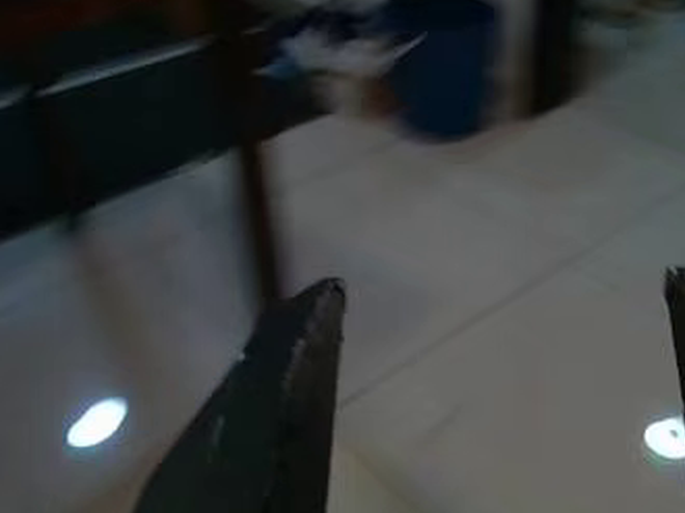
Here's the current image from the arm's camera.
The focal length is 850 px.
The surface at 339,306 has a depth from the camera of 4.6 in.
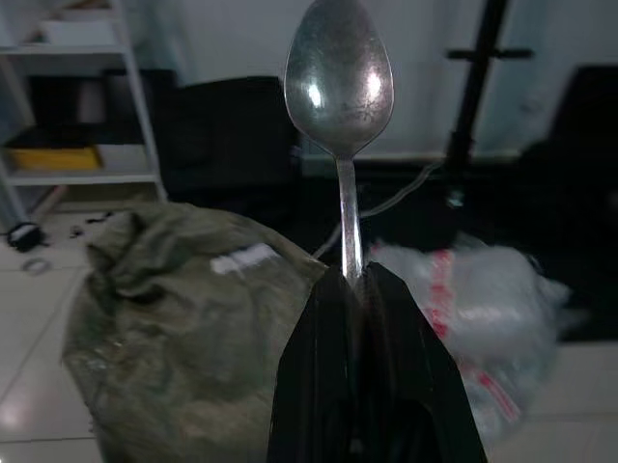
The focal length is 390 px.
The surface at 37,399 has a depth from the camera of 36.6 in.
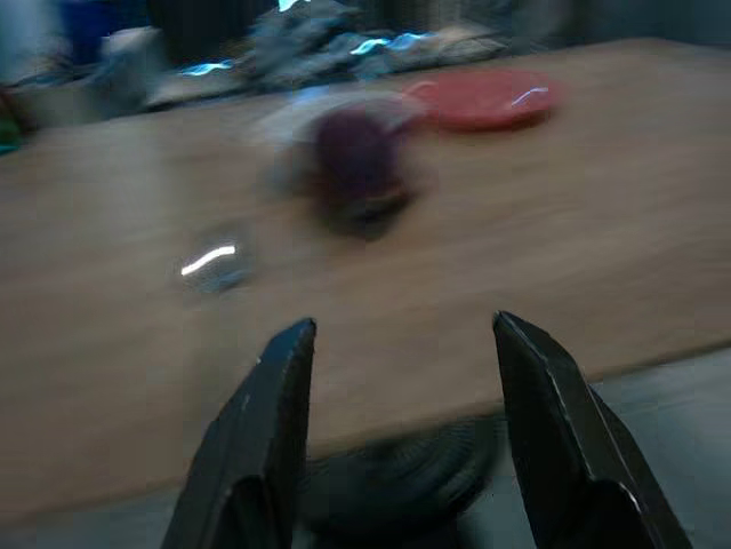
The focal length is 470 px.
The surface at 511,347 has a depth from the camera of 3.8 in.
